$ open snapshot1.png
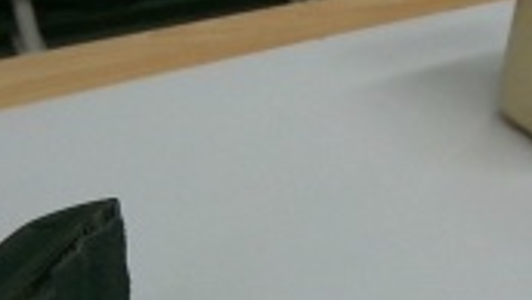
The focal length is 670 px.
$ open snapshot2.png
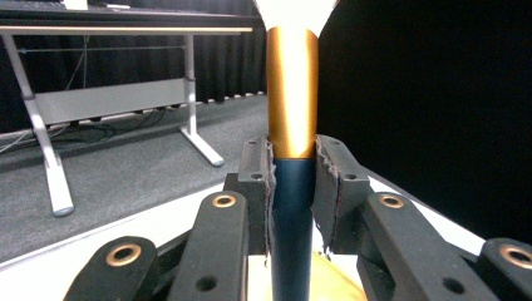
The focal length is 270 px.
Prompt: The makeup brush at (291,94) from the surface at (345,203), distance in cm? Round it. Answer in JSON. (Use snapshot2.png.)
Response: {"value_cm": 4}

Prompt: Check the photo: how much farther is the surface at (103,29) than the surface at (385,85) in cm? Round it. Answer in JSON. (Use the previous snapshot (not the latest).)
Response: {"value_cm": 150}

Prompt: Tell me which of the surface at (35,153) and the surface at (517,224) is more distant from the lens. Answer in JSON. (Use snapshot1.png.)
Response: {"value": "surface at (35,153)"}

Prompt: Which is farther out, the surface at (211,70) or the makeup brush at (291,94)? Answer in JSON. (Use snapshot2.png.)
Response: {"value": "surface at (211,70)"}

